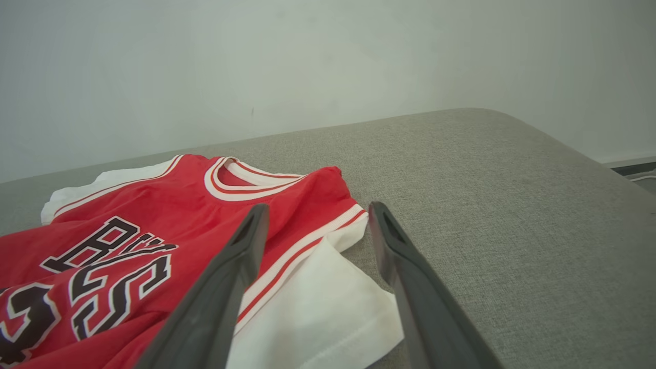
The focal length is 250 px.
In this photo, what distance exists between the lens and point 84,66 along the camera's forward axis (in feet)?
1.501

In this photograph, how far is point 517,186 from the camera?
231 mm

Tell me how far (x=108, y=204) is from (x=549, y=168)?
441 millimetres

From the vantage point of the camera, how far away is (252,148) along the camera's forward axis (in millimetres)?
356

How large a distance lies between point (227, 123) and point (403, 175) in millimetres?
432

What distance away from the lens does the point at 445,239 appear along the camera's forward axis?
190 millimetres

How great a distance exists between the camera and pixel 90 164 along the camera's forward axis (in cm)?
57.0

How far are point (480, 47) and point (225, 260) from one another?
0.599 metres

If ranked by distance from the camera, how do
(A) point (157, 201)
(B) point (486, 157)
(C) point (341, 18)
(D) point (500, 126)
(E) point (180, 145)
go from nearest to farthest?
1. (A) point (157, 201)
2. (B) point (486, 157)
3. (D) point (500, 126)
4. (C) point (341, 18)
5. (E) point (180, 145)

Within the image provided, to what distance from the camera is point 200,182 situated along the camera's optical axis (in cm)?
26.2

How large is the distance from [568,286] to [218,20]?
0.584 m

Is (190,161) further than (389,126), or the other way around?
(389,126)

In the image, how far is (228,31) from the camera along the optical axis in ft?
1.453

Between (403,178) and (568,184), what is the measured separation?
15.0 centimetres

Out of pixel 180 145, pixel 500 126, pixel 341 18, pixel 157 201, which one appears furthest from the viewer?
pixel 180 145

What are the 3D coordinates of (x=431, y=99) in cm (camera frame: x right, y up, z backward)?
(21.5, 22.2, -52.6)

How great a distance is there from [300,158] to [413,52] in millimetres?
346

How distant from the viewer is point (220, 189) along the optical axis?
0.244 metres

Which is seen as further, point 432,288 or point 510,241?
point 510,241

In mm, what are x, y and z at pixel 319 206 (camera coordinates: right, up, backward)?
(-9, -2, -202)

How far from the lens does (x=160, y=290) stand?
143 millimetres

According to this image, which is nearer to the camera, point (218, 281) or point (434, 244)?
point (218, 281)

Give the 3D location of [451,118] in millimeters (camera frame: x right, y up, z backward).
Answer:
(191, 134, -390)
